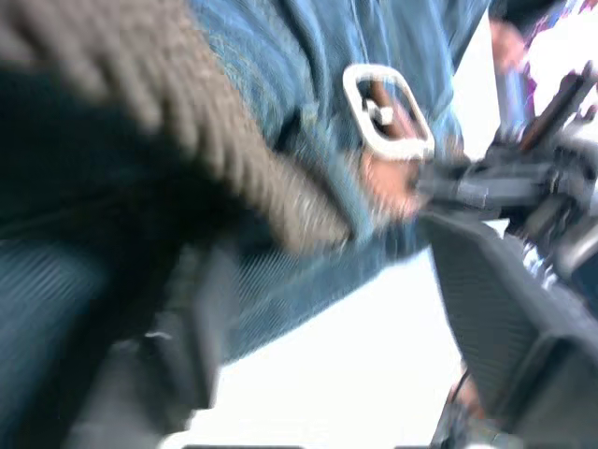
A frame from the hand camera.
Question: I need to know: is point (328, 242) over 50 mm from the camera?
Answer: yes

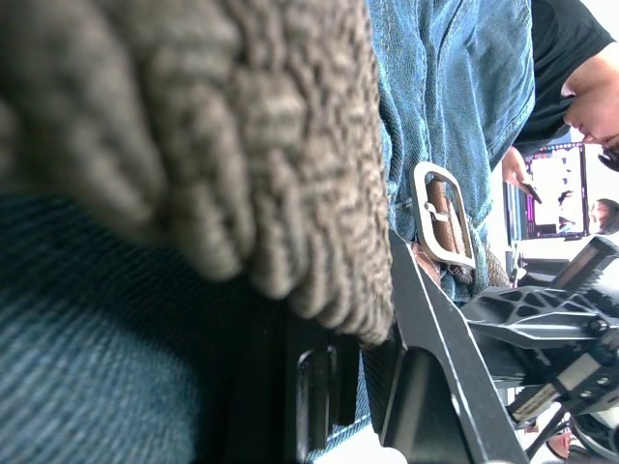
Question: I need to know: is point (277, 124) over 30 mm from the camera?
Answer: yes

